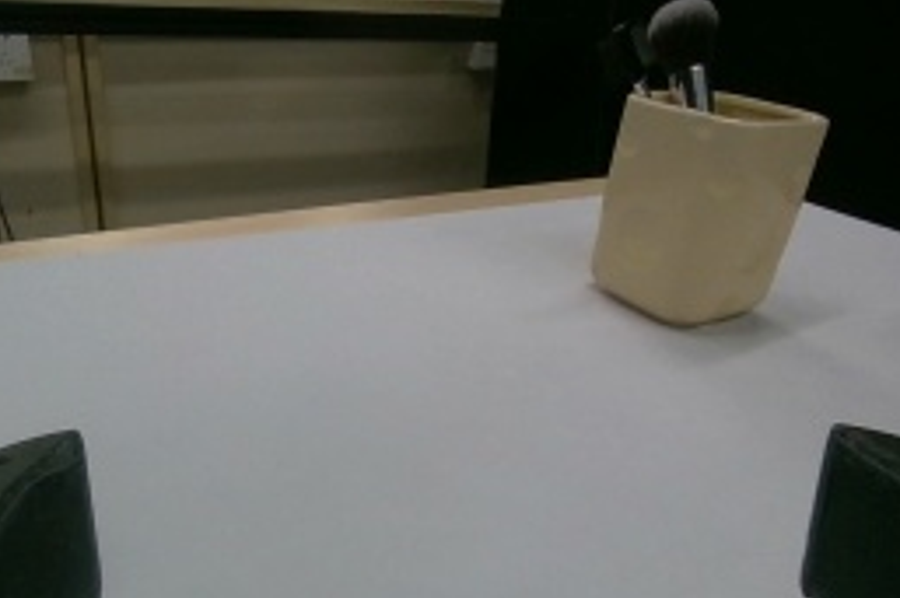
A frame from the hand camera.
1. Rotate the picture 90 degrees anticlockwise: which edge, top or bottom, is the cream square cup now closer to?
top
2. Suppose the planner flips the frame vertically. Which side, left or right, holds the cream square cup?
right
